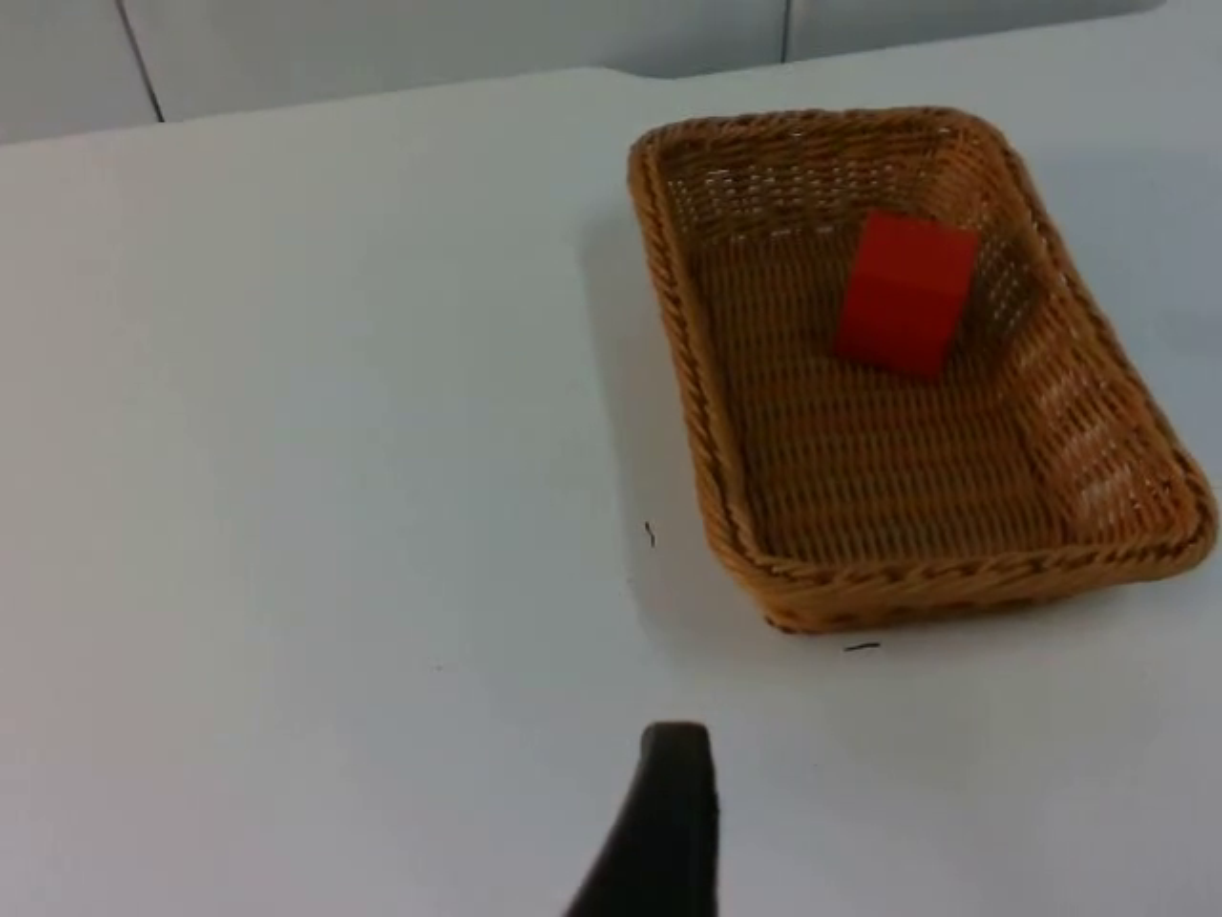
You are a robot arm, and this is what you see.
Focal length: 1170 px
Q1. Width of the cube located at (909, 277) please. Answer in a sentence.
A1. The real-world width of the cube located at (909, 277) is close to 48 mm.

Q2. please estimate depth for the wicker located at (871, 497)
Answer in a sentence.
A2. The photo places the wicker located at (871, 497) at a depth of 499 mm.

